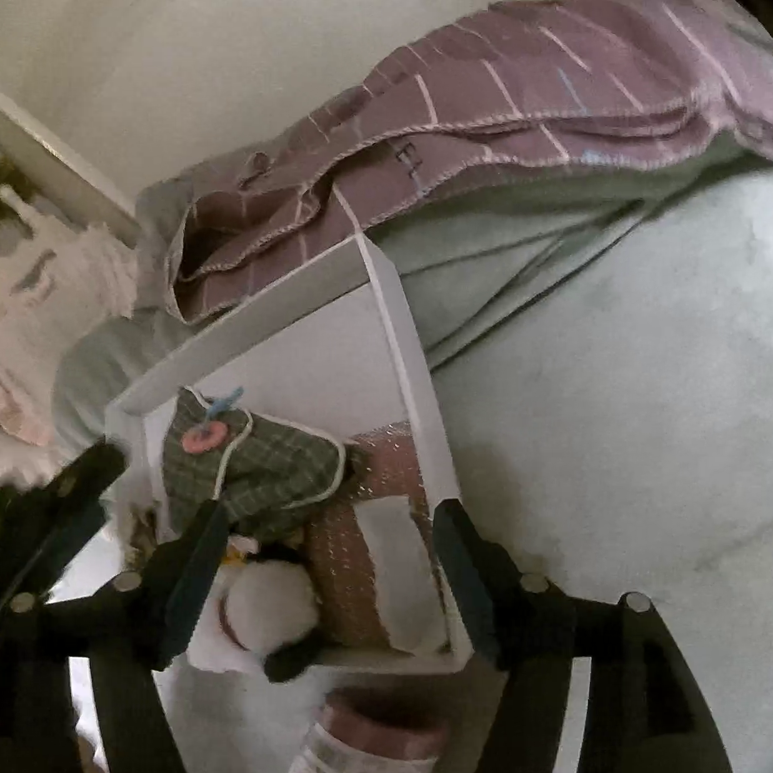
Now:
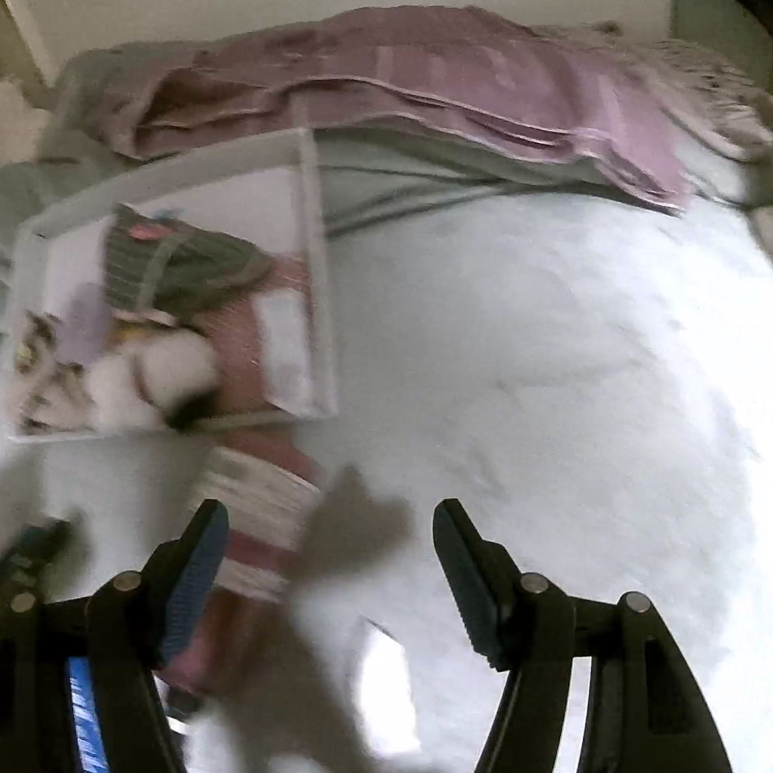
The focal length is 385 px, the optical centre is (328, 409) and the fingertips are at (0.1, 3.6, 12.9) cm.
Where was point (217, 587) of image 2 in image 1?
out of view
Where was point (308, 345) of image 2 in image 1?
[428, 566]
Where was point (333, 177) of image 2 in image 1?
[430, 282]
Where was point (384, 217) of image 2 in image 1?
[517, 312]
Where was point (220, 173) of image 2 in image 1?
[285, 320]
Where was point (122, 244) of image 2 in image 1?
[176, 457]
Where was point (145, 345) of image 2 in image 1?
[232, 580]
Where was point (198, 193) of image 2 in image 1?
[269, 351]
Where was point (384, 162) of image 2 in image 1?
[485, 236]
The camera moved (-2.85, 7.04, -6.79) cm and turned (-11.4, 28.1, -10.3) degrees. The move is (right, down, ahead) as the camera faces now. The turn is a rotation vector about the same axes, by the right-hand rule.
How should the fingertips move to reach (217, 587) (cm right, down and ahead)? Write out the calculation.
Match in image 1: out of view, so can't triangulate
Depth by eye ≈ 14.8 cm
Right of the camera ≈ -4.8 cm
Down from the camera ≈ 7.6 cm
From the fingertips = (right, down, depth) - fingertips = (-4.8, 7.6, 14.8) - (0.1, 3.6, 12.9) = (-4.9, 4.0, 1.9) cm
If I closed now, would that point be between the fingertips? no
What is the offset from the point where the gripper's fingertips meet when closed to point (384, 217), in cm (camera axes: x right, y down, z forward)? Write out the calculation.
Match in image 1: (517, 312)
Lens distortion: too large to triangulate
Depth by eye ≈ 29.2 cm
Right of the camera ≈ 4.7 cm
Down from the camera ≈ -16.0 cm
From the fingertips = (right, down, depth) - fingertips = (4.7, -16.0, 29.2) - (0.1, 3.6, 12.9) = (4.6, -19.6, 16.3) cm
If I closed now, would that point be between the fingertips? no
